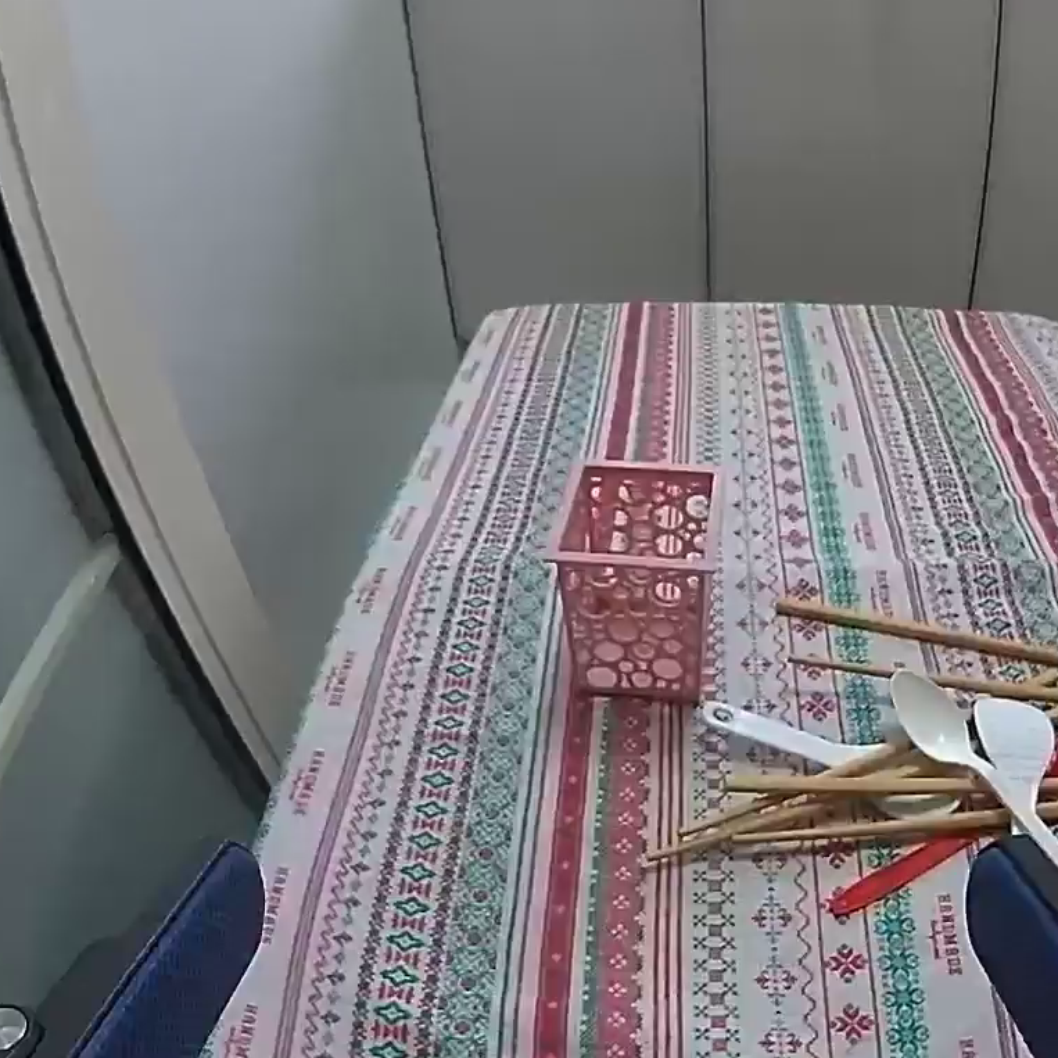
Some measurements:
**Which is farther from the spot the photo was taken from, the thicker chopstick near (788, 608) or the pink perforated basket near (657, 626)? Tell me briefly.**
The thicker chopstick, I'd say.

**Work out how far the white spoon near (1019, 739) is from the camera's viewpoint. Use centimetres. Roughly is fine. Tell me briefly.**
Around 40 centimetres.

**For a two-finger grasp, how wide is the pink perforated basket near (657, 626) (centimetres)? Roughly is fine. Tell me briefly.**
7 centimetres, roughly.

**real length of the pink perforated basket near (657, 626) (centimetres)? Roughly is fine. Answer in a sentence.**
It's about 12 centimetres long.

**i need the depth for the white utensil near (734, 720)
Use centimetres. Roughly is fine. Tell me briefly.**
Somewhere near 42 centimetres.

